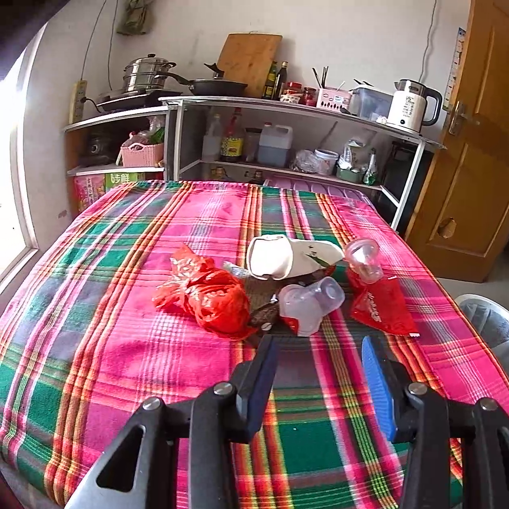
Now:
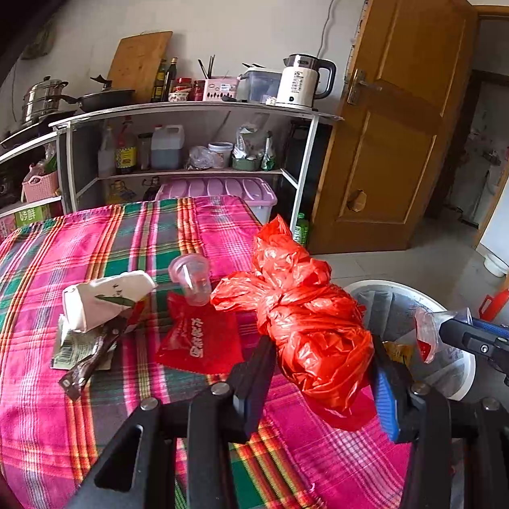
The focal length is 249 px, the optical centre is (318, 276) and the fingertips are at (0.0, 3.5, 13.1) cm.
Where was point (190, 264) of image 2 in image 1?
[366, 247]
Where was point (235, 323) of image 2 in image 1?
[403, 302]
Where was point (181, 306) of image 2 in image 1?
[359, 280]
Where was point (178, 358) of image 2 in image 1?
[368, 318]
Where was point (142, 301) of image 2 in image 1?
[333, 266]
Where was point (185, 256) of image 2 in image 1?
[358, 241]
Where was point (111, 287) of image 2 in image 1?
[307, 247]
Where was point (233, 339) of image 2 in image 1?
[405, 312]
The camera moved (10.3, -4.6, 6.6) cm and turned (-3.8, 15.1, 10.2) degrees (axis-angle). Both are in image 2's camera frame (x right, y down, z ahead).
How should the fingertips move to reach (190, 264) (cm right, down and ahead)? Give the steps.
In image 1: (366, 247)
Lens distortion: too large to triangulate
Depth by eye ≈ 22.9 cm
Right of the camera ≈ -13.1 cm
Down from the camera ≈ -1.3 cm
Offset = (right, down, depth) - fingertips = (-13.1, -1.3, 22.9) - (0.0, 3.5, 13.1) = (-13.1, -4.8, 9.8) cm
Between the fingers? no
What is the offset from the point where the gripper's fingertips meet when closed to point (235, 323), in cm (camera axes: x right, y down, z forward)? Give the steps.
In image 1: (403, 302)
Lens distortion: too large to triangulate
Depth by eye ≈ 22.0 cm
Right of the camera ≈ -7.8 cm
Down from the camera ≈ 4.4 cm
Offset = (right, down, depth) - fingertips = (-7.8, 4.4, 22.0) - (0.0, 3.5, 13.1) = (-7.8, 0.9, 8.9) cm
Between the fingers? no
